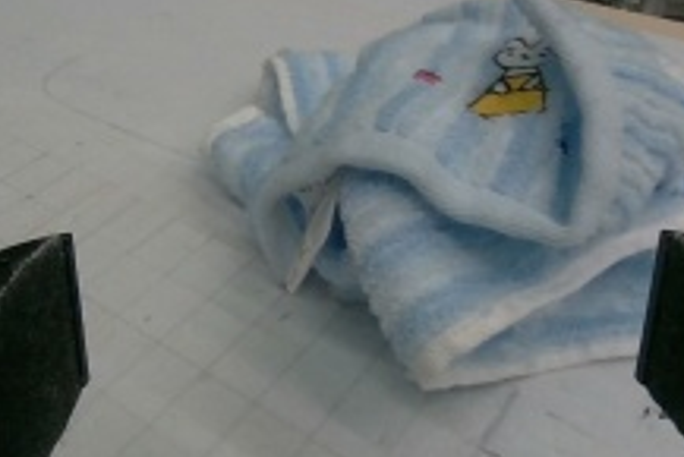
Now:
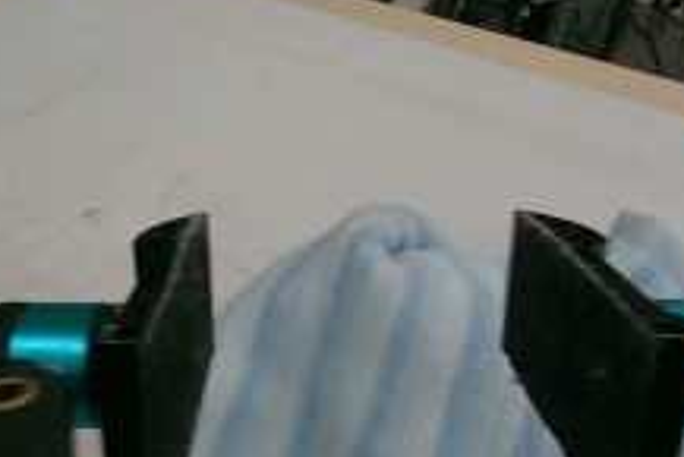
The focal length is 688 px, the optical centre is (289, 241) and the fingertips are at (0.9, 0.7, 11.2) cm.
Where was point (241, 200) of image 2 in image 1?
[124, 76]
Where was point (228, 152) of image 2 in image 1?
[118, 42]
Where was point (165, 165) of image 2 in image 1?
[54, 52]
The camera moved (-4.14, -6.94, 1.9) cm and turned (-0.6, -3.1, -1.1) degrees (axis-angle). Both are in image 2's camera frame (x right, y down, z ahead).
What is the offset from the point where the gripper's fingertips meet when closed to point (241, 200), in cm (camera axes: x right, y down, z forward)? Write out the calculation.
Match in image 1: (124, 76)
Lens distortion: small
Corrected for the turn = (124, 76) rotated by (0.6, 3.1, 1.1) degrees = (166, 68)
Disparity in y = 68 - 200 = -132 px
Pixels from centre = 68 - 241 = -173 px
Depth = (focal length * move down - pixels from centre * move ahead) / disparity = (688 * (-6.94) - (-173) * 1.9) / (-132) = (-4774.72 - (-328.7)) / (-132) = -4446.02 / (-132) = 33.7 cm
Right of the camera = (x - centre x) * depth / focal length = (241 - 289) * 33.7 / 688 = -2.4 cm
Down from the camera = (y - centre y) * depth / focal length = (200 - 241) * 33.7 / 688 = -2.0 cm
Offset = (right, down, depth) - fingertips = (-2.4, -2.0, 33.7) - (0.9, 0.7, 11.2) = (-3.3, -2.7, 22.5) cm
Between the fingers? no
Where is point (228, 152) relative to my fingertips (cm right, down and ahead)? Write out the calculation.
Match in image 1: (118, 42)
Lens distortion: small
Corrected for the turn = (118, 42) rotated by (0.6, 3.1, 1.1) degrees = (160, 34)
Disparity in y = 34 - 152 = -118 px
Pixels from centre = 34 - 241 = -207 px
Depth = (focal length * move down - pixels from centre * move ahead) / disparity = (688 * (-6.94) - (-207) * 1.9) / (-118) = (-4774.72 - (-393.3)) / (-118) = -4381.42 / (-118) = 37.1 cm
Right of the camera = (x - centre x) * depth / focal length = (228 - 289) * 37.1 / 688 = -3.3 cm
Down from the camera = (y - centre y) * depth / focal length = (152 - 241) * 37.1 / 688 = -4.8 cm
Offset = (right, down, depth) - fingertips = (-3.3, -4.8, 37.1) - (0.9, 0.7, 11.2) = (-4.2, -5.5, 25.9) cm
Between the fingers? no
